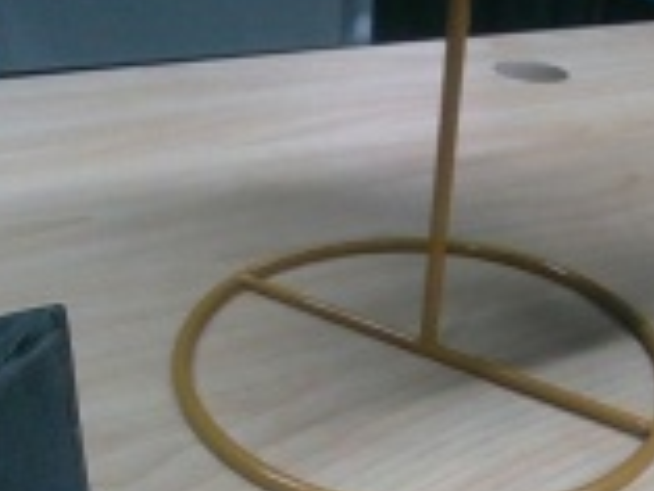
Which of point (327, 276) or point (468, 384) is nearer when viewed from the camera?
point (468, 384)

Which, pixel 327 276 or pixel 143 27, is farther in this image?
pixel 143 27

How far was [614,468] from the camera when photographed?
0.233 m

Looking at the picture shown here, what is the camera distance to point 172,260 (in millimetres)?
342

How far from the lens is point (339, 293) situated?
0.320 m

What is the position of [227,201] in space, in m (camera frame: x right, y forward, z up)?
(-0.041, 0.390, 0.018)

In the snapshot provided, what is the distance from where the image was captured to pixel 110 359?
281 millimetres

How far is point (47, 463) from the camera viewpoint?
0.083 metres

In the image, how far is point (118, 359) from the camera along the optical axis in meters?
0.281

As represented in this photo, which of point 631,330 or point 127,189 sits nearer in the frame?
point 631,330

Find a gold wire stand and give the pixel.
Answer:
(431, 380)

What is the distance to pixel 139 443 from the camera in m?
0.246

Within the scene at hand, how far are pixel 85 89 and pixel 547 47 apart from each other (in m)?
0.325

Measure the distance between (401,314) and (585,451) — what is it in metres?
0.087

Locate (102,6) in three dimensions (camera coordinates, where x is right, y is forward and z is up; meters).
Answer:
(-0.410, 1.768, 0.441)

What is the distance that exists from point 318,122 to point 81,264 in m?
0.185

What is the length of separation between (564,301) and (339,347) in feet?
0.289

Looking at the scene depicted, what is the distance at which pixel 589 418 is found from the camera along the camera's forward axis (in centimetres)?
25.7
